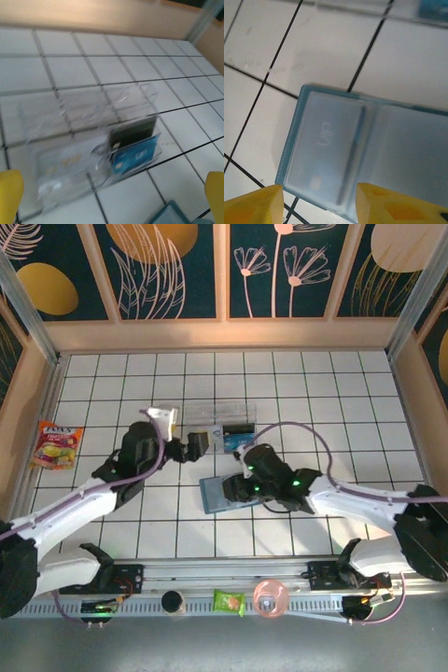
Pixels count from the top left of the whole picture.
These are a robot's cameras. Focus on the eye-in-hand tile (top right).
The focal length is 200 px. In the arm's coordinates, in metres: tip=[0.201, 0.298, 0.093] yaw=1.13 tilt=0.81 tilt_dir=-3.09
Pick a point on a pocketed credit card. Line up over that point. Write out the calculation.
Pocketed credit card: at (322, 144)
Going straight down, the gripper lands at: (361, 182)
Offset right in the image ≈ -0.030 m
Offset up in the image ≈ 0.032 m
Image right, in the arm's axes = (cos(yaw), sin(yaw)) = (cos(1.13), sin(1.13)) = (0.427, 0.904)
Image up, in the arm's axes = (-sin(yaw), cos(yaw)) = (-0.904, 0.427)
Move = offset right × image right + offset up × image up = -0.030 × (0.427, 0.904) + 0.032 × (-0.904, 0.427) = (-0.042, -0.013) m
Target = tip + move = (0.201, 0.298) + (-0.042, -0.013) = (0.159, 0.285) m
Distance to move = √((-0.042)² + (-0.013)²) = 0.044 m
Lined up already (within 0.02 m)? 0.044 ≥ 0.02, so no
